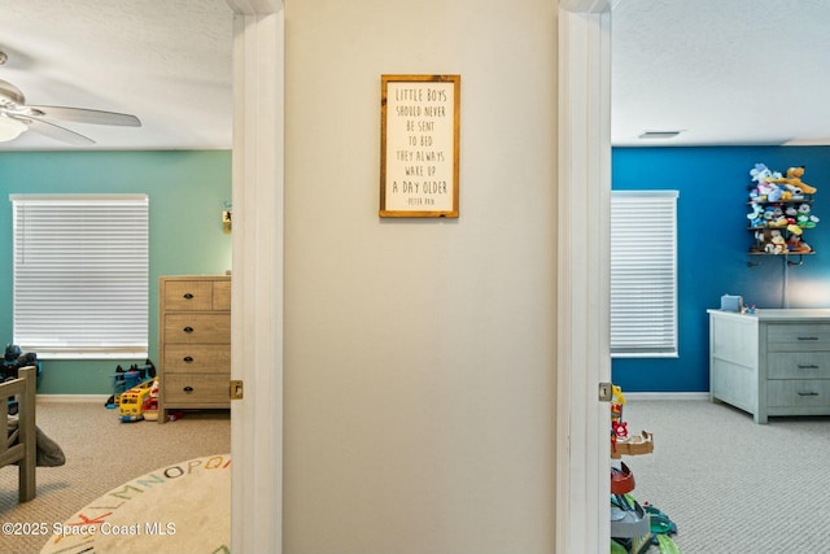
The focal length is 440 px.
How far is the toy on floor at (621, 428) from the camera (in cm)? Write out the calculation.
Opposite edges: (615, 385), (614, 459)
Actual span: about 29.1 cm
Span in the image = sqrt((615 - 614)^2 + (459 - 385)^2) = 74 px
Depth = focal length * actual span / span in the image = 440 * 29.1 / 74 = 173.0 cm
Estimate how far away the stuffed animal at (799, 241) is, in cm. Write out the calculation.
Opposite edges: (789, 224), (804, 254)
Actual span: about 31.0 cm
Span in the image = sqrt((804 - 789)^2 + (254 - 224)^2) = 34 px
Depth = focal length * actual span / span in the image = 440 * 31.0 / 34 = 401.2 cm
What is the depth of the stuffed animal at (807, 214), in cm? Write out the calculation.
Opposite edges: (807, 203), (807, 228)
Actual span: about 23.1 cm
Span in the image = 228 - 203 = 25 px
Depth = focal length * actual span / span in the image = 440 * 23.1 / 25 = 406.6 cm
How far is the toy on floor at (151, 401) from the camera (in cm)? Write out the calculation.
Opposite edges: (152, 379), (152, 421)
Actual span: about 35.6 cm
Span in the image = 421 - 379 = 42 px
Depth = focal length * actual span / span in the image = 440 * 35.6 / 42 = 373.0 cm
